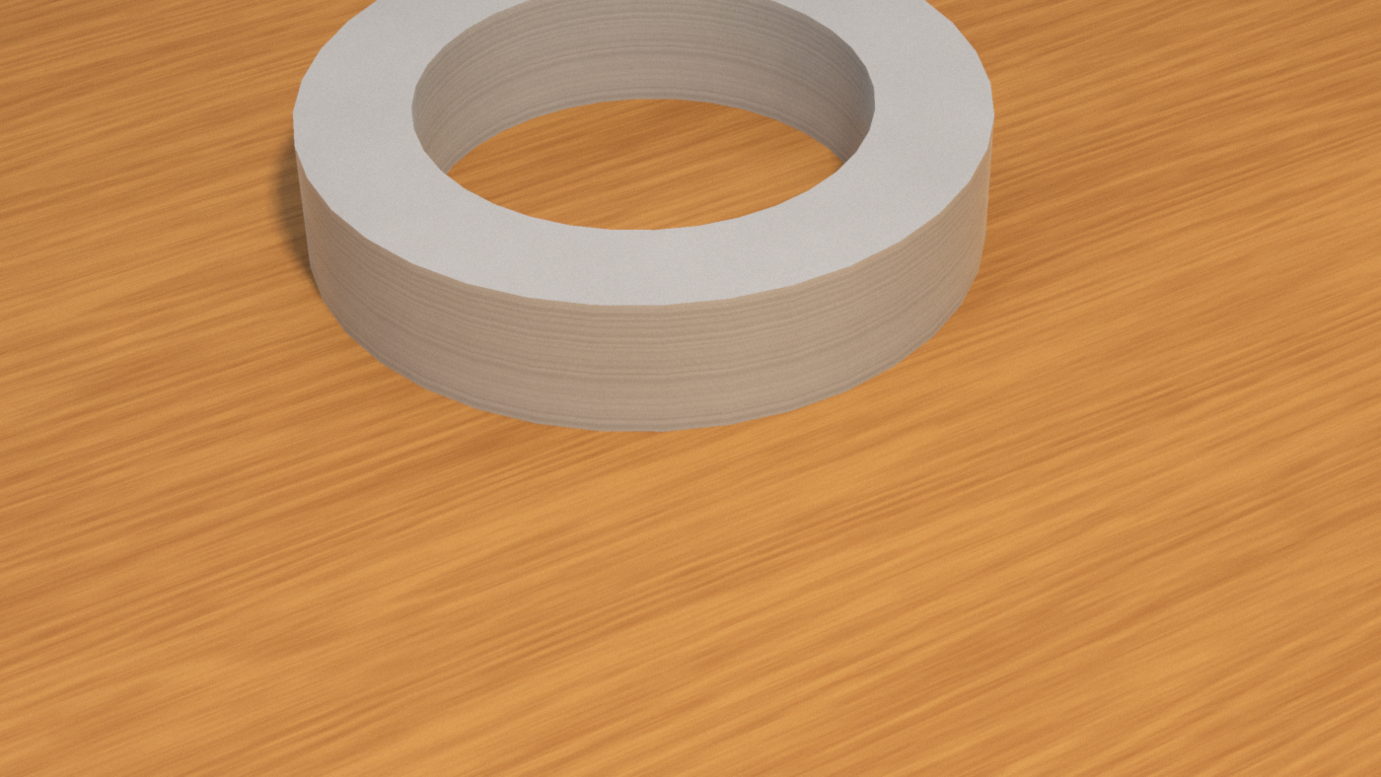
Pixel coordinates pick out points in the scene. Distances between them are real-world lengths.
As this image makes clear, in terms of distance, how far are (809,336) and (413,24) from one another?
0.329 ft

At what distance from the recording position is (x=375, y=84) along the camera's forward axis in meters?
0.422

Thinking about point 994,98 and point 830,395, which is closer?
point 830,395

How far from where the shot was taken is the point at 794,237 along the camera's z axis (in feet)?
1.268

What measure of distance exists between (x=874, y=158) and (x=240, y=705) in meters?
0.134

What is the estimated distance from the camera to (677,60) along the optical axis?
1.501 ft

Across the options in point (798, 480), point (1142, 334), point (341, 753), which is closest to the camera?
point (341, 753)

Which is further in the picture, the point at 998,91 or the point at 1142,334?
the point at 998,91

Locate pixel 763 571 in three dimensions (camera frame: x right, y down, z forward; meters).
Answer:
(0.010, 0.026, 0.364)

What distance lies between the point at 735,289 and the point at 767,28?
0.280ft

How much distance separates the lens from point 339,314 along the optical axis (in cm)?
40.9

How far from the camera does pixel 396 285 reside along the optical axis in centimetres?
38.8

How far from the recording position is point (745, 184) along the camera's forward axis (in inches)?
17.35

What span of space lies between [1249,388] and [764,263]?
0.259 ft

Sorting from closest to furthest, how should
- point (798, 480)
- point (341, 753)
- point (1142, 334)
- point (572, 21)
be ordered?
point (341, 753), point (798, 480), point (1142, 334), point (572, 21)

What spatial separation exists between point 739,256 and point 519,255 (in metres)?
0.033

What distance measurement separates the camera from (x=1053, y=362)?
15.77 inches

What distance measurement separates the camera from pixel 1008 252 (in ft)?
1.391

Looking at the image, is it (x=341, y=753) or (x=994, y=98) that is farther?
(x=994, y=98)

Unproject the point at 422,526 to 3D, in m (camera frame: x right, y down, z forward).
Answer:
(-0.039, 0.020, 0.372)

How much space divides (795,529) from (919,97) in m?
0.085

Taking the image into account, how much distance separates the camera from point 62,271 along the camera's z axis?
1.388ft

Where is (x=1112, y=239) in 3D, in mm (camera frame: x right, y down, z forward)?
(71, -25, 427)
